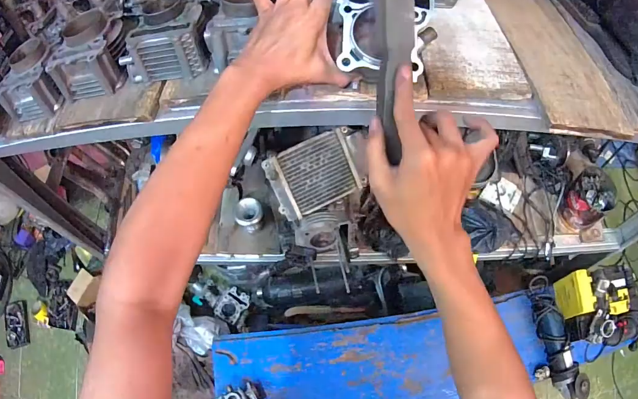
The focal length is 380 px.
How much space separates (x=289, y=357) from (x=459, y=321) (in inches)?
25.19

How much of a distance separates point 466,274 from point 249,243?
2.406 ft

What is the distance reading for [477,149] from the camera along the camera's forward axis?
0.311 metres

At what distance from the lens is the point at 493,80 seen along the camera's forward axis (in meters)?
0.443

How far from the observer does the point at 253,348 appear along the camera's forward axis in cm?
86.9

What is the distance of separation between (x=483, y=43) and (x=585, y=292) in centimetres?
68.2

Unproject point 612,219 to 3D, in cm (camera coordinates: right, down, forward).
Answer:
(147.1, 7.3, 146.8)

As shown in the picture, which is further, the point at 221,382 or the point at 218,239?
the point at 218,239

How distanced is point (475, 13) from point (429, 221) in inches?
16.76

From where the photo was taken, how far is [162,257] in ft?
0.925

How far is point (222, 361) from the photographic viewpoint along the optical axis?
0.859 m

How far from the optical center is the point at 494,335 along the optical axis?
30.5cm

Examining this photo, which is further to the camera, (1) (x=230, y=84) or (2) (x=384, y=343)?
(2) (x=384, y=343)

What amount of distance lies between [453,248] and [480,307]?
6.1cm

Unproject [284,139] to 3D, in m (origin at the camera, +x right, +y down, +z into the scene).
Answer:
(-0.097, -0.168, 1.039)

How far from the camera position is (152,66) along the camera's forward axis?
44.0cm

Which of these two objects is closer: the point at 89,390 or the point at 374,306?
the point at 89,390

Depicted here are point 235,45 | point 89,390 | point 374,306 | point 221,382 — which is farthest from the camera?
point 374,306

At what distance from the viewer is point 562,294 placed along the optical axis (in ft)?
2.811

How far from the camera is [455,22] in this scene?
51.4cm

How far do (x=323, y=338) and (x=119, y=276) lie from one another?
0.700 meters

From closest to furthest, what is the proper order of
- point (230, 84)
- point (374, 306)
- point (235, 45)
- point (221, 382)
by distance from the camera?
point (230, 84), point (235, 45), point (221, 382), point (374, 306)

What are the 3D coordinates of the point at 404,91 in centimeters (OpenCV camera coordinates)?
(7.3, -9.3, 31.0)
